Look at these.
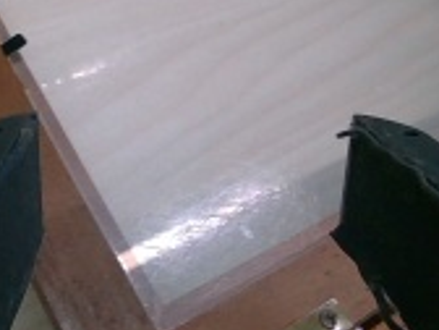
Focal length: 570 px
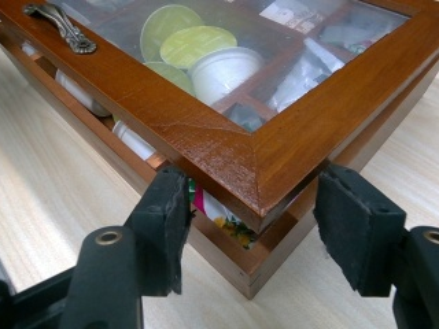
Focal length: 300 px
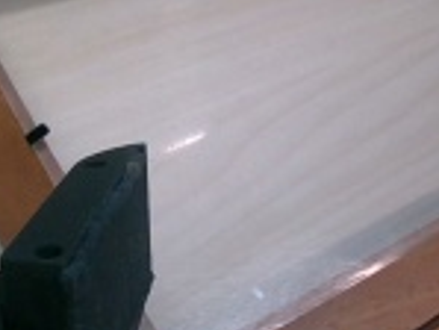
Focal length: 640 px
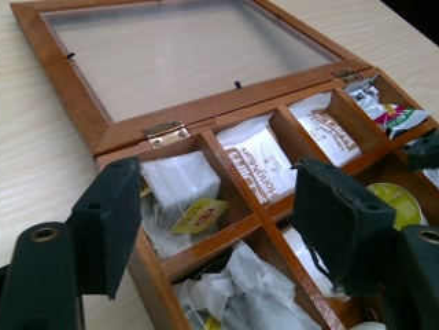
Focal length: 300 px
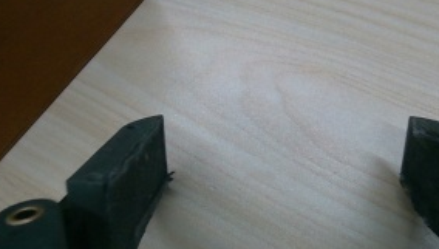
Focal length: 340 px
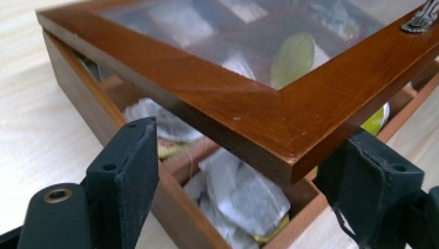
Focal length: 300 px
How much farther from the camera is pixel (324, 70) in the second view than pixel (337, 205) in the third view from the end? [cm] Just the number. 9.2
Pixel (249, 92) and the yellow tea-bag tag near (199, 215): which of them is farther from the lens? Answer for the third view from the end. pixel (249, 92)
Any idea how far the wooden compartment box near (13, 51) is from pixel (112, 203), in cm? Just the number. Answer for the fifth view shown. 6.8
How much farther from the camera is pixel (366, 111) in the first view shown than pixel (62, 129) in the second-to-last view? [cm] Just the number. 10.2
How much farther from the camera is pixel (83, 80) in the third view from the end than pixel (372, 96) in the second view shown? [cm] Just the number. 7.8
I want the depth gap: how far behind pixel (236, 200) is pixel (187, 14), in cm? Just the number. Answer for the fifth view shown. 3.8
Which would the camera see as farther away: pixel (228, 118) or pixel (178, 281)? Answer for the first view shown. pixel (228, 118)
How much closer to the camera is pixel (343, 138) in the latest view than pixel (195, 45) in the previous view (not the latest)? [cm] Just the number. 5.2
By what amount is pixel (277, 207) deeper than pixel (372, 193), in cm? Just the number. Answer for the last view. 8.6
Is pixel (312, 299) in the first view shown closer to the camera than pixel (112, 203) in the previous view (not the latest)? no
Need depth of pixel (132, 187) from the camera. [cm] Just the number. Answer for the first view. 17.1
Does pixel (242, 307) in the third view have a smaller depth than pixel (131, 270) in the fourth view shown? no
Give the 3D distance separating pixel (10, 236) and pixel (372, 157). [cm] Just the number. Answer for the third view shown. 13.7
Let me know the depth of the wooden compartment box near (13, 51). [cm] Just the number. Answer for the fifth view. 10.4
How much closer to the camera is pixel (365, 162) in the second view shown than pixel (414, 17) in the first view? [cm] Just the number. 8.1
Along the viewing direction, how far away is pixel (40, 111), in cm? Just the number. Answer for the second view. 24.1
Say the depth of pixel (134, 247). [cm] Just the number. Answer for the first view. 16.4
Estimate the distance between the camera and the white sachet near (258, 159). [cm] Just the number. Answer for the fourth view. 19.8
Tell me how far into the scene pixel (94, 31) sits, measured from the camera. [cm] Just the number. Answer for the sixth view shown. 16.0
